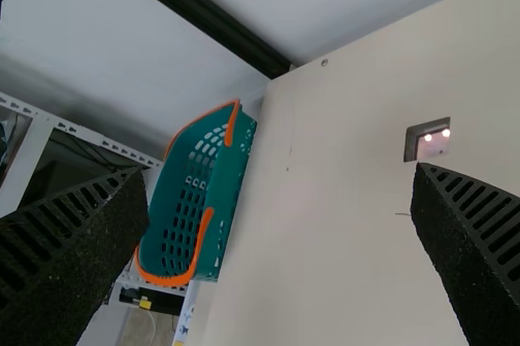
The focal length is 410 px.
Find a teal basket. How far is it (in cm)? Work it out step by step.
Pixel: (182, 246)
Endpoints: (171, 286), (216, 109)
Span in the image = √((216 − 171)² + (286 − 109)²) = 183 px
True span ≈ 38.6 cm
Depth = focal length × true span ÷ span in the image = 410 × 38.6 ÷ 183 = 86.5 cm
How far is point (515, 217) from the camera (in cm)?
7.8
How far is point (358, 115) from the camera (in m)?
0.610
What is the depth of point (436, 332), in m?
0.407
